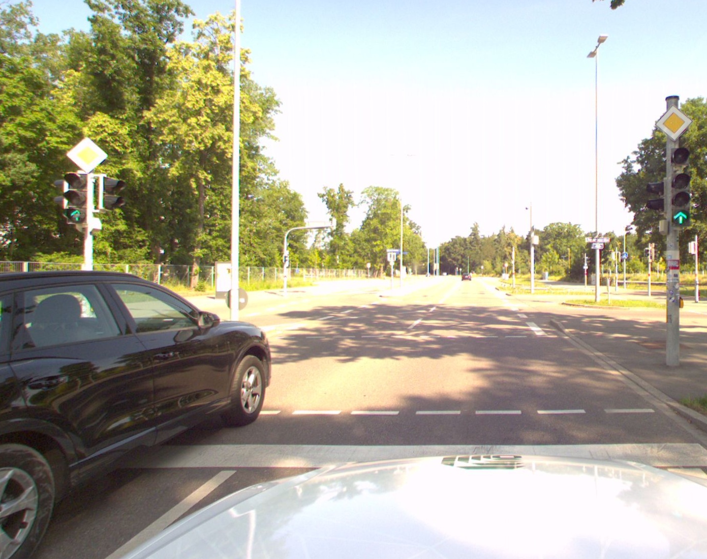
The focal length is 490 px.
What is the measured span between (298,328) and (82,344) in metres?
11.4

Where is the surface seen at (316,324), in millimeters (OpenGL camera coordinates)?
(-947, -1357, -15952)

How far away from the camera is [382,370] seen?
7.81 m

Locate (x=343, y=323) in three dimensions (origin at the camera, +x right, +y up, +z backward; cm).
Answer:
(-16, -134, -1591)

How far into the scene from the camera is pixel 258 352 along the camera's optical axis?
573 centimetres

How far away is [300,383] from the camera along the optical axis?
7.41 m

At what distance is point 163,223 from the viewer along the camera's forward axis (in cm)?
4430

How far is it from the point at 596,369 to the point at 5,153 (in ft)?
111

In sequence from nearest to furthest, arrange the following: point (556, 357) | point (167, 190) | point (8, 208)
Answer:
point (556, 357)
point (8, 208)
point (167, 190)

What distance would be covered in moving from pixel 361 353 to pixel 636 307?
47.9ft

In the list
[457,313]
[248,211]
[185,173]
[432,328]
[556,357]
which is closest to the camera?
[556,357]

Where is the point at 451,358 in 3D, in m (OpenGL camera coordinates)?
(1.77, -1.39, -8.62)

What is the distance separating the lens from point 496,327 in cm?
1315

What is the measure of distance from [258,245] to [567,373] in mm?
54148

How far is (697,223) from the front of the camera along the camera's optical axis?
40.9 meters

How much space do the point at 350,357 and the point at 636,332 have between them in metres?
6.82

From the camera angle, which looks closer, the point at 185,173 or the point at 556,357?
the point at 556,357

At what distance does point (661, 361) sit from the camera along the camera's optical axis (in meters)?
7.12

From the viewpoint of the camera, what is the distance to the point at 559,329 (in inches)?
484

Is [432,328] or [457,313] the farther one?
[457,313]

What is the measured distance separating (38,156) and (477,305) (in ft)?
84.2

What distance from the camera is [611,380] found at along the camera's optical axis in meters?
6.32

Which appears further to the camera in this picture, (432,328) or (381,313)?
(381,313)
